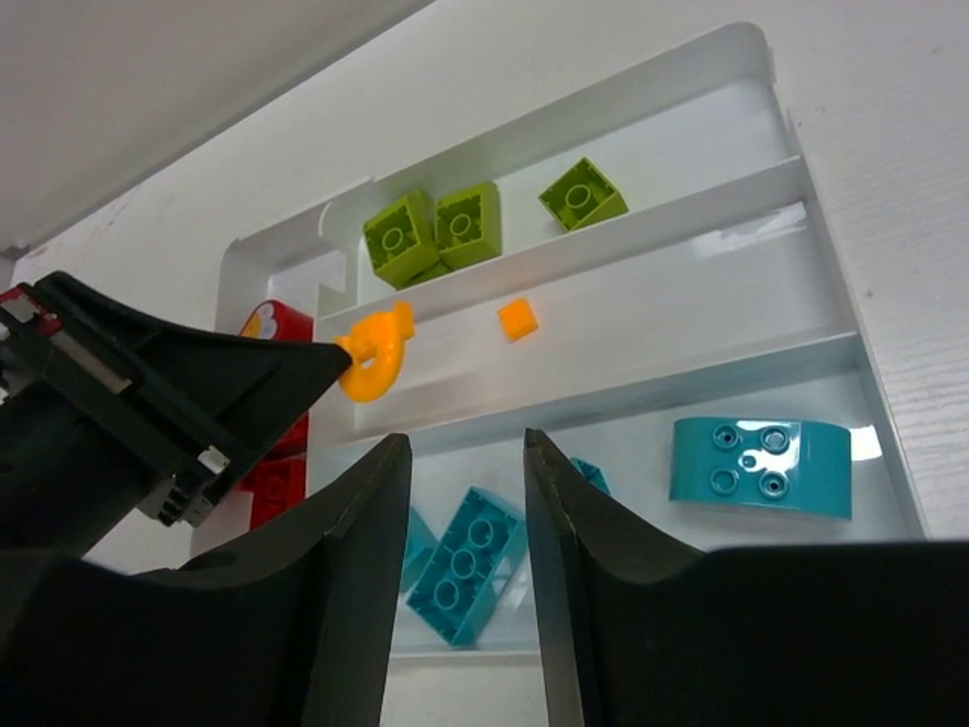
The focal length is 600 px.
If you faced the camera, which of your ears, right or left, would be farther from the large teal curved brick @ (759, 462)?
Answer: Right
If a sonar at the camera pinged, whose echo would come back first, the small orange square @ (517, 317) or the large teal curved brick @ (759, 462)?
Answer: The large teal curved brick
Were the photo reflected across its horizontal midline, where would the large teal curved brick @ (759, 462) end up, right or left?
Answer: Right
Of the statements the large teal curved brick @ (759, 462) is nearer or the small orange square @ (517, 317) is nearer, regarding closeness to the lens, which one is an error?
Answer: The small orange square is nearer
